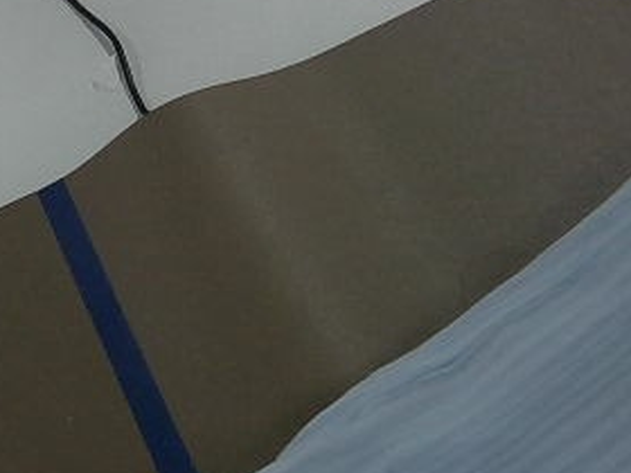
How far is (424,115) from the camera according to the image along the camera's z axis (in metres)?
0.35

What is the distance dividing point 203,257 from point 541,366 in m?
0.10

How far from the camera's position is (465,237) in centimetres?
32.4

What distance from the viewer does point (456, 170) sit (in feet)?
1.10

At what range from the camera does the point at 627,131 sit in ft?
1.11

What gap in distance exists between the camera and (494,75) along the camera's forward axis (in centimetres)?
35.3

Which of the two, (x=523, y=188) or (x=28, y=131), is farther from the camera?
(x=28, y=131)

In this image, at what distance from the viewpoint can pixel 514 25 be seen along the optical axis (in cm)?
36.2

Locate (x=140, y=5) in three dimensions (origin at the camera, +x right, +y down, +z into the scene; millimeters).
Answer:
(-90, -120, 534)

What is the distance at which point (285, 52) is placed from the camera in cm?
50.8

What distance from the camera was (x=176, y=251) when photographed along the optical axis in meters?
0.33

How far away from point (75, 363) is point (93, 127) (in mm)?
207

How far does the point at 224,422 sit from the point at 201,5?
0.944 ft

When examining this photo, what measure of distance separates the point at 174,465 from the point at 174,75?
0.26 meters

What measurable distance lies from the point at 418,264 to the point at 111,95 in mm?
237

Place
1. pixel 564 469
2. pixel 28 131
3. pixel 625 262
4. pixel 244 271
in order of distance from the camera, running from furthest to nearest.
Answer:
pixel 28 131, pixel 244 271, pixel 625 262, pixel 564 469

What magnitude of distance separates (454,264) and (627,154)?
0.07 metres

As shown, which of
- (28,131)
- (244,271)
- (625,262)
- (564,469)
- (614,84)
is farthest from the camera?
(28,131)

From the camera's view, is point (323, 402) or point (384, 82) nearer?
point (323, 402)

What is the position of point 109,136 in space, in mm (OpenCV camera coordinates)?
(-98, -48, 493)

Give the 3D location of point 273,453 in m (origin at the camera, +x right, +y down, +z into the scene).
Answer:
(-0.012, 0.061, 0.295)

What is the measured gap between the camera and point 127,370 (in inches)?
12.18

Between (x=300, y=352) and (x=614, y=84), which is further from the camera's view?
(x=614, y=84)
